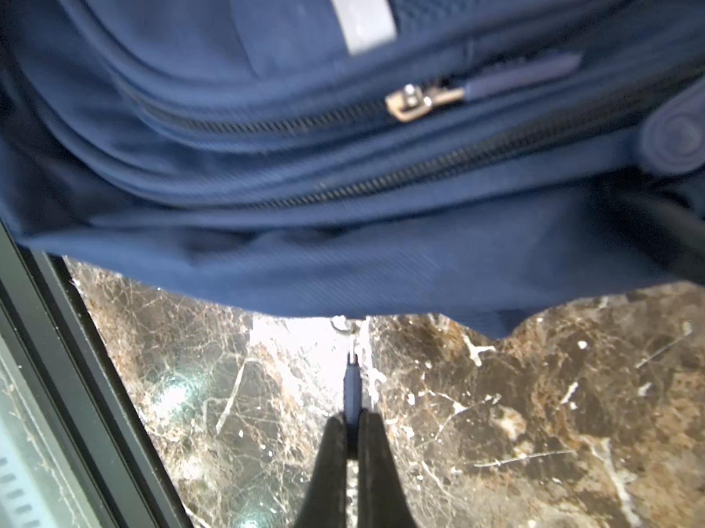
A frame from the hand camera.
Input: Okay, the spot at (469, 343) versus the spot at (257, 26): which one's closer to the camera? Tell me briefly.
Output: Looks like the spot at (257, 26).
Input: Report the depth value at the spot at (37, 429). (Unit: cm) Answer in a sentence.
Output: I'd say 18.2 cm.
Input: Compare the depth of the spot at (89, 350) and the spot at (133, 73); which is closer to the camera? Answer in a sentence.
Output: The spot at (133, 73) is nearer.
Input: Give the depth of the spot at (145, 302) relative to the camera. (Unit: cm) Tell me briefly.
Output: About 15.8 cm from the camera.
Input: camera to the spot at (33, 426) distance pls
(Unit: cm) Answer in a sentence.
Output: It's 18.2 cm away.
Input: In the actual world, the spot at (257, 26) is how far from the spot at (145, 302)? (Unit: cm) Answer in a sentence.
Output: It comes to 14.3 cm.
